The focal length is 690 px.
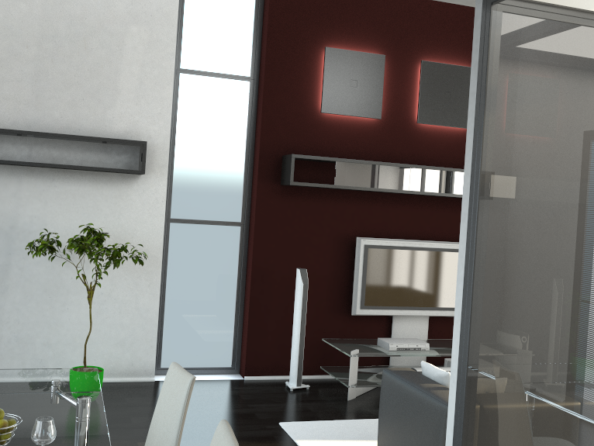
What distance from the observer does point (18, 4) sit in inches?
240

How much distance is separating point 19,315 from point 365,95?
4.01 meters

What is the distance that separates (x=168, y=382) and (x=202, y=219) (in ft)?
11.9

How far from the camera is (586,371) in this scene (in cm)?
211

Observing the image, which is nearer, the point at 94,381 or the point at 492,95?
the point at 492,95

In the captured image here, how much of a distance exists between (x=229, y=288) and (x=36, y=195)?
6.92ft

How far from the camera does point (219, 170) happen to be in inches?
275

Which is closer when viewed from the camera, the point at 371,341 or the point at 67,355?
the point at 67,355

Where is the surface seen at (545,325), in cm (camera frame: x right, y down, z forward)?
(82, 34, 229)

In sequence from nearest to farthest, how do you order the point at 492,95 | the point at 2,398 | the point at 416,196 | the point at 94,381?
the point at 492,95 → the point at 2,398 → the point at 94,381 → the point at 416,196

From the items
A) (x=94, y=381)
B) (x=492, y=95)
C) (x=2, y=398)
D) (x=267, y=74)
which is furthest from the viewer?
(x=267, y=74)

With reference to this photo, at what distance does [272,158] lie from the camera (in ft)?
22.8

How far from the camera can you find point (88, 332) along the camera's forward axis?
6452 mm

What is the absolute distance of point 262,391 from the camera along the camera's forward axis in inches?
259

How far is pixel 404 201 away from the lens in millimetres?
7438

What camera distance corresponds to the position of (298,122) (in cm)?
701

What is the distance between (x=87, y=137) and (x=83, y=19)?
116cm

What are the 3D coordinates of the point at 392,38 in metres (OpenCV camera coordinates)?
(1.02, -1.97, 7.30)

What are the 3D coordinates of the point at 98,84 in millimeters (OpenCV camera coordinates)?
(-1853, -1291, 6365)

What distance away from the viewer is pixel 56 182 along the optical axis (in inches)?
248

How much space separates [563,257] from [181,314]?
17.0ft

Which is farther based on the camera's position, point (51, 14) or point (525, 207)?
point (51, 14)

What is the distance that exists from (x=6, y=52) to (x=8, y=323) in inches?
96.6
